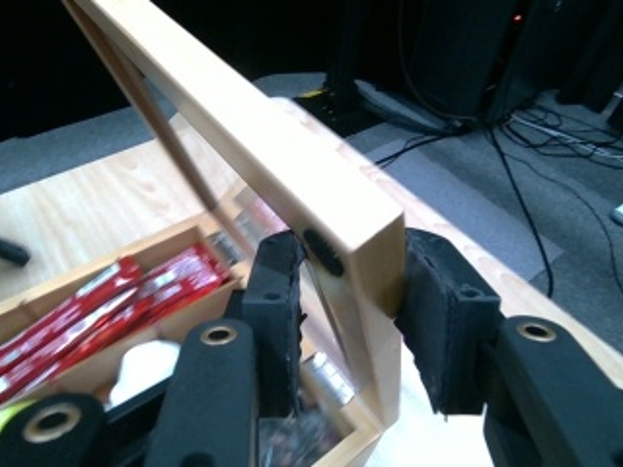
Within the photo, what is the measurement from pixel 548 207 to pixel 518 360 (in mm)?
1629

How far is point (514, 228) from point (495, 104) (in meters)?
0.512

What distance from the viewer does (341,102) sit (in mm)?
1690

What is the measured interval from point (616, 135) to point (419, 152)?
0.901 m

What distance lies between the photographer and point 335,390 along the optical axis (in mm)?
273

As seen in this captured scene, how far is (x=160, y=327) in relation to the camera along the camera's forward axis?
29.9cm

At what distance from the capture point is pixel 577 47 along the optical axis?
181.0 cm

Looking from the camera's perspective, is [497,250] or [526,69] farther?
[526,69]

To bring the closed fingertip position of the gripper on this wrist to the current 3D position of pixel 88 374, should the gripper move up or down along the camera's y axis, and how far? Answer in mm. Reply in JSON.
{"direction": "down", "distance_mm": 88}

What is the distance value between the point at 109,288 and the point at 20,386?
0.082m

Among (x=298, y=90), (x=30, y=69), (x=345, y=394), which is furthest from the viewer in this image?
(x=298, y=90)

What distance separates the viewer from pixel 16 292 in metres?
0.390

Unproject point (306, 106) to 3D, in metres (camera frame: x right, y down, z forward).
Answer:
(-0.018, -0.506, 1.681)

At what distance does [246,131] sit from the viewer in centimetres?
8.5

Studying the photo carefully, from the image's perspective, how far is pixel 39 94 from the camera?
1.353 m

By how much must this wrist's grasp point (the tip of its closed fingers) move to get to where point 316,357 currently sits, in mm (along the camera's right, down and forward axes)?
(-6, 77, 175)

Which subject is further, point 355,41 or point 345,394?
point 355,41

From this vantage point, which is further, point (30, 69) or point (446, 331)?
point (30, 69)

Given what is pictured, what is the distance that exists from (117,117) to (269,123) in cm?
169.8

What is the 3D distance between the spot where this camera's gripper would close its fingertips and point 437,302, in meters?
0.040

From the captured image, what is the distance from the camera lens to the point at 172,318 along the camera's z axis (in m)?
0.301

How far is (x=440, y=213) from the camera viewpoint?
143.1 cm

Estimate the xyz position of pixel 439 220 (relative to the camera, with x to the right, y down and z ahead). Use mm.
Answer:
(146, -14, 483)

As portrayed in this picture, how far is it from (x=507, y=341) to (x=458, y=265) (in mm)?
18

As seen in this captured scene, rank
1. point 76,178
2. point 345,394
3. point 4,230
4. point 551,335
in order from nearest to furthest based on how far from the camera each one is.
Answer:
point 551,335 < point 345,394 < point 4,230 < point 76,178

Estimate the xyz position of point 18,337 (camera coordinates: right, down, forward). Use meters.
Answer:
(-0.210, 0.075, 0.302)

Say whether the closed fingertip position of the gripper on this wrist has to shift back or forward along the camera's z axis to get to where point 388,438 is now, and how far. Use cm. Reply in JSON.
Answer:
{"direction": "forward", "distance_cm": 21.3}
